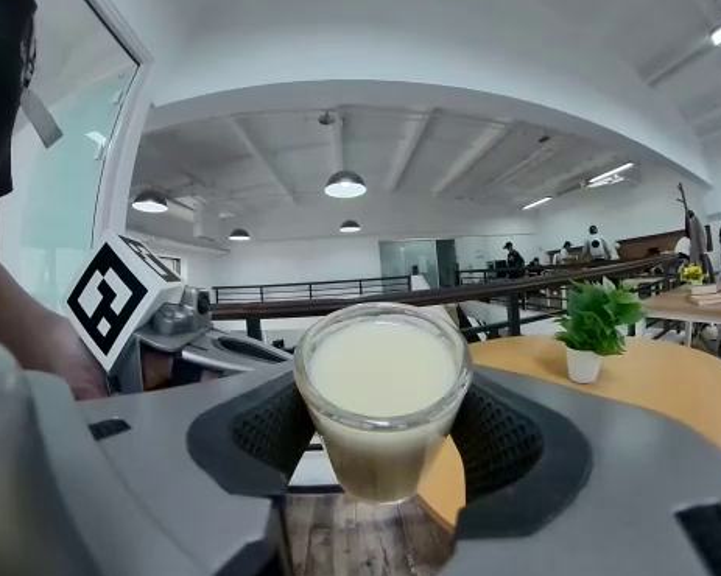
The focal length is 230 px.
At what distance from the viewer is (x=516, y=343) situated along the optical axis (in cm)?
84.8

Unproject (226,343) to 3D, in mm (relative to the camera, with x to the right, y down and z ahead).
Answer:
(-107, 46, 180)

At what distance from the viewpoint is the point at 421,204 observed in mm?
5466

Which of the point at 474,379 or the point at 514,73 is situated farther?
the point at 514,73

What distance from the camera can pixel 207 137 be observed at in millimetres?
3023

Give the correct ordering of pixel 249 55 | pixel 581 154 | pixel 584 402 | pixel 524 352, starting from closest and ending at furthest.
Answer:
pixel 584 402
pixel 524 352
pixel 249 55
pixel 581 154

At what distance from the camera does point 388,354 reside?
7.6cm

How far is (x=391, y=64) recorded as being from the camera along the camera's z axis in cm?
97.8

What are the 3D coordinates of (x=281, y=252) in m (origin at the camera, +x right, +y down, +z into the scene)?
(-2.153, -0.910, 6.224)

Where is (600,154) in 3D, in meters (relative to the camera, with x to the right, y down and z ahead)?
(4.991, -2.653, 2.934)

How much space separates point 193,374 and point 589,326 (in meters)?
0.687

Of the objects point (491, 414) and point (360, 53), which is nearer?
point (491, 414)

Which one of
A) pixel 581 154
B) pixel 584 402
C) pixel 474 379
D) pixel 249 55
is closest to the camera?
pixel 584 402

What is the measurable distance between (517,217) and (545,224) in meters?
0.863

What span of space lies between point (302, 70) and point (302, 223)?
5.056 m

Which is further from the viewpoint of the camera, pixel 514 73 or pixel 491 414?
pixel 514 73

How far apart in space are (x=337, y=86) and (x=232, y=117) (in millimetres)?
2579

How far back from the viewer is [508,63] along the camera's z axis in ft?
3.220

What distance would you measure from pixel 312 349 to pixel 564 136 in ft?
17.048

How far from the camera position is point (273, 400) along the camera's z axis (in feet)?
0.231

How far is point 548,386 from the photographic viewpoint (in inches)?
2.28

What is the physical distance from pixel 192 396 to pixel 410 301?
1.069 m

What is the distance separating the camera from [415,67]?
98.2 centimetres
